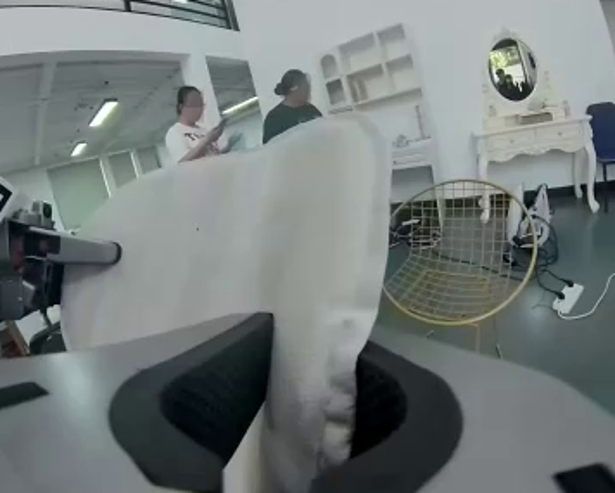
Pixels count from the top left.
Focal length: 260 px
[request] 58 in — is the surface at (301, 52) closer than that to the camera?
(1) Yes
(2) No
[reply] 2
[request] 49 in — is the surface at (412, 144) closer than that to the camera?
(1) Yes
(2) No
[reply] 2
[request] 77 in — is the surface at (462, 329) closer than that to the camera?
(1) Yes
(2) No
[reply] 1
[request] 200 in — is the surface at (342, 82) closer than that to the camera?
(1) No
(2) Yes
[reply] 2
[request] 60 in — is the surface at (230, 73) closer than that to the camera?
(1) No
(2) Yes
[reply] 1
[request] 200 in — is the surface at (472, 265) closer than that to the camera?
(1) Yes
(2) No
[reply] 1
